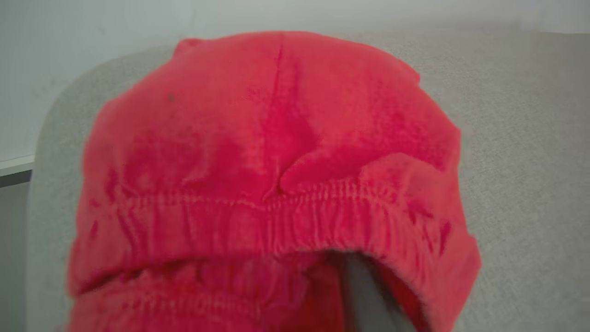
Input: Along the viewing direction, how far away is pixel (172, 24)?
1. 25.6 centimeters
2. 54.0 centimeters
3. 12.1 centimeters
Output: 1.
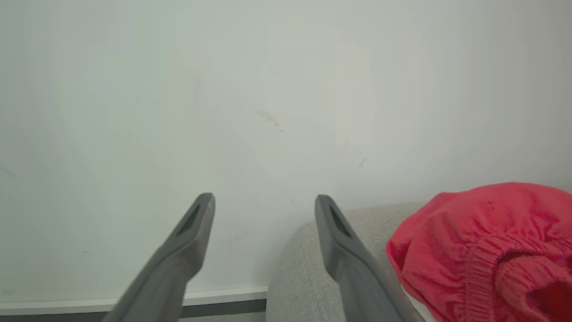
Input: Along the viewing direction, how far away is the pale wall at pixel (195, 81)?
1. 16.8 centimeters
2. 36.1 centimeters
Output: 2.
